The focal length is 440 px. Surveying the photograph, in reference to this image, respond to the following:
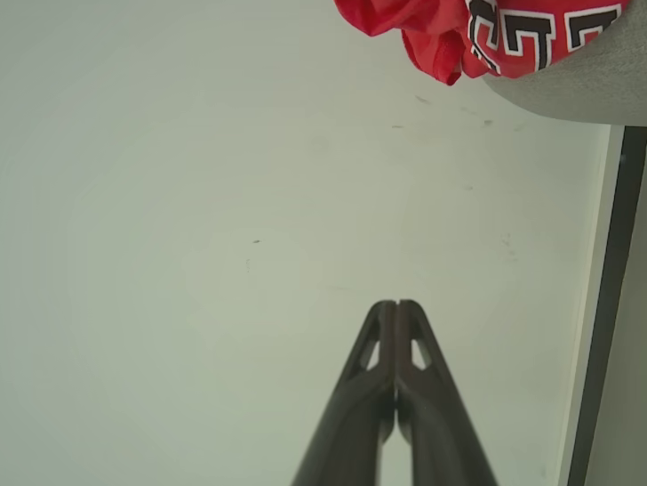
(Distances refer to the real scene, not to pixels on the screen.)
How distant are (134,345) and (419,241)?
464 mm

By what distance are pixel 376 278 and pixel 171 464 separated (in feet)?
1.661

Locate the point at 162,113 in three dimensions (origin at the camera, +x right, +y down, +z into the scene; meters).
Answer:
(-0.194, -0.157, 0.613)

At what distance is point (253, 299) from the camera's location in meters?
0.687

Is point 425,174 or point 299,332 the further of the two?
point 299,332

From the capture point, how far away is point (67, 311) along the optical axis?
70.6 centimetres

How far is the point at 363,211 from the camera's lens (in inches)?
24.81

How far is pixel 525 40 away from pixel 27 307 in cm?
74.0

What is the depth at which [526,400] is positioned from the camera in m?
0.709

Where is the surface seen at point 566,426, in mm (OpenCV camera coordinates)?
(449, 340, 715)

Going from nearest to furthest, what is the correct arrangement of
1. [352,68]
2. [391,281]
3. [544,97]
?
[544,97] → [352,68] → [391,281]

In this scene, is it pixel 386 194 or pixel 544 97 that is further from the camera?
pixel 386 194

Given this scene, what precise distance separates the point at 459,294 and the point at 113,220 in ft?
1.631

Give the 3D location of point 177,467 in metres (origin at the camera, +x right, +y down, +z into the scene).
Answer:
(-0.262, 0.401, 0.798)

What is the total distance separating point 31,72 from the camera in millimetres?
606

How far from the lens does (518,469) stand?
2.492 ft

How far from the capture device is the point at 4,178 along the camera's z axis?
0.647m

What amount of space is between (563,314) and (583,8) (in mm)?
579

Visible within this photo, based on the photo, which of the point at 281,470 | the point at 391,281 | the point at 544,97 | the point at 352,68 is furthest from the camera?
the point at 281,470

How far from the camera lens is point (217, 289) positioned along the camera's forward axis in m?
0.685

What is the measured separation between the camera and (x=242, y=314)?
697mm

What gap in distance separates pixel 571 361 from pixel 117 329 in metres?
0.734

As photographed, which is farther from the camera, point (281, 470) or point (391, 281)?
point (281, 470)
